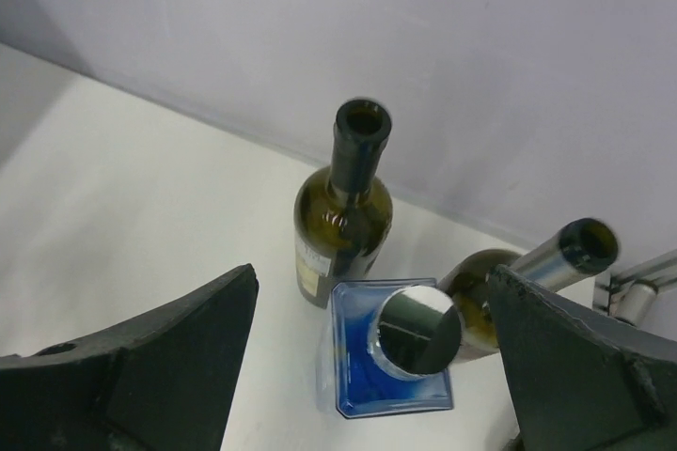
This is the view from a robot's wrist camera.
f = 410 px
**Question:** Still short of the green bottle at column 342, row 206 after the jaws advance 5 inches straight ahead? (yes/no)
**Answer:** No.

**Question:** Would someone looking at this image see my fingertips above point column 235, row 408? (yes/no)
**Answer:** Yes.

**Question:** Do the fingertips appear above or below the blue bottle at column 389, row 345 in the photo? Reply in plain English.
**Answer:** In the photo, the fingertips are above the blue bottle at column 389, row 345.

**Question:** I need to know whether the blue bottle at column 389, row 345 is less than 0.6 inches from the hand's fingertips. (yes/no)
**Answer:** No.

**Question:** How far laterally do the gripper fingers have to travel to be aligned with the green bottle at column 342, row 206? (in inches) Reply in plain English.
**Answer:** Taken left-right from the claw, the green bottle at column 342, row 206 is located 0.8 inches left.

